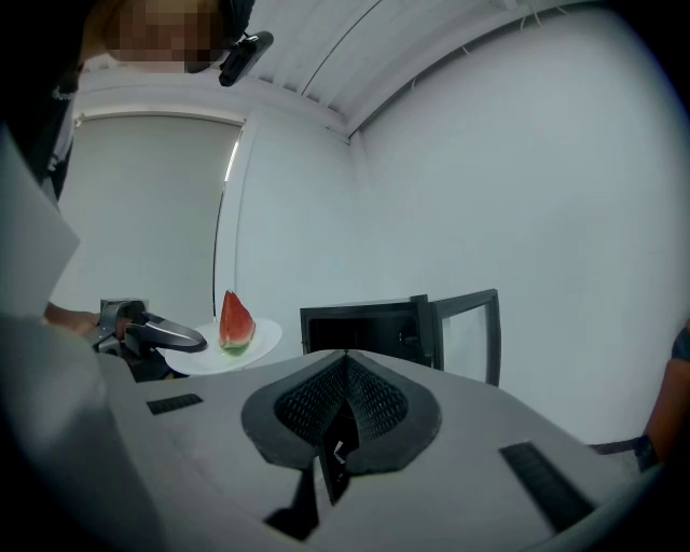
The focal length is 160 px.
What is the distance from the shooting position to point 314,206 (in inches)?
43.97

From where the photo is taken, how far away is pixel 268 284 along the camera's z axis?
2.760 feet

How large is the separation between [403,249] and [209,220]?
1280mm

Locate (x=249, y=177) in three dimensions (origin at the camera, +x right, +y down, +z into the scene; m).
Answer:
(-0.629, -0.625, 0.875)

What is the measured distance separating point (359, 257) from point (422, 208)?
1.861 feet

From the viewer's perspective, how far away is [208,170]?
2.725 ft

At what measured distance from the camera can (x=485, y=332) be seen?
0.438 m

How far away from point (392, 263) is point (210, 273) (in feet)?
3.823

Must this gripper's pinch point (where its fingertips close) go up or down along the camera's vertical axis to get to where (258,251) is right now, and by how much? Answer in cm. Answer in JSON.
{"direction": "up", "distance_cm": 17.5}

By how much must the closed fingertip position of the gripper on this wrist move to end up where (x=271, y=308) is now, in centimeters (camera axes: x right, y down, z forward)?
(-39.8, 13.8, 71.3)

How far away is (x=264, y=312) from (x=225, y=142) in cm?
137.3

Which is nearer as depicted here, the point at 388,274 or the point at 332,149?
the point at 388,274

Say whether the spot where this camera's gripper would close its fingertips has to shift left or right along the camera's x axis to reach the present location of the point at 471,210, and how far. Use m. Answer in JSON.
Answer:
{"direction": "right", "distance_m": 0.681}

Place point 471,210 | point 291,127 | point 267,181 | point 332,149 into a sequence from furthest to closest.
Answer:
1. point 332,149
2. point 291,127
3. point 267,181
4. point 471,210

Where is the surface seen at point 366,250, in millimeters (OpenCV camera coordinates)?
(159, -184, 1297)

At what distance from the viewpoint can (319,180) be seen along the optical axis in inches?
46.99

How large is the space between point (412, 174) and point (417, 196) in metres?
0.194

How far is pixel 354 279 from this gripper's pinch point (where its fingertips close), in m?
1.069

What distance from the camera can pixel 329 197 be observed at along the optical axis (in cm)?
120.8

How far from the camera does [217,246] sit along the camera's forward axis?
2.298ft

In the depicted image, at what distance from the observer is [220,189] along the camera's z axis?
2.874 feet

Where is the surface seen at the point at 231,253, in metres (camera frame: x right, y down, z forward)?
(-0.602, -0.103, 0.744)

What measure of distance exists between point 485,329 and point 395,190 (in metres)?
1.069

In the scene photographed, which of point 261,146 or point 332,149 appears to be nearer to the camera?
point 261,146

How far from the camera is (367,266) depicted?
1.276 m

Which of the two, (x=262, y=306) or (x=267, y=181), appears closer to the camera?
(x=262, y=306)

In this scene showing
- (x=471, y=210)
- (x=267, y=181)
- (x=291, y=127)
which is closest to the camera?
(x=471, y=210)
